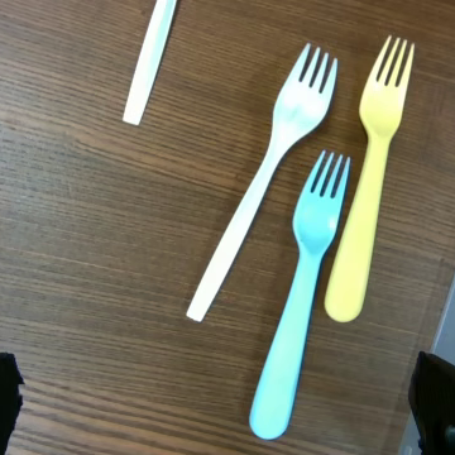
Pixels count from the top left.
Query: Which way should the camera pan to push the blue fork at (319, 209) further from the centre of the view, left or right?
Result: left
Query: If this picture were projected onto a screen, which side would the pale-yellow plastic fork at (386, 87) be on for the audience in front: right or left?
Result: right
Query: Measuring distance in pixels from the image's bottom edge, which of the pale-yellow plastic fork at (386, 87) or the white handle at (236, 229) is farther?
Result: the pale-yellow plastic fork
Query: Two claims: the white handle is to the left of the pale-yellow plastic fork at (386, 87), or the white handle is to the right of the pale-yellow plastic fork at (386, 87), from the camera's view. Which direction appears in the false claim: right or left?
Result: right
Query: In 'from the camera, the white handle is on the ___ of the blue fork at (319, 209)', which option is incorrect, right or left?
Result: right
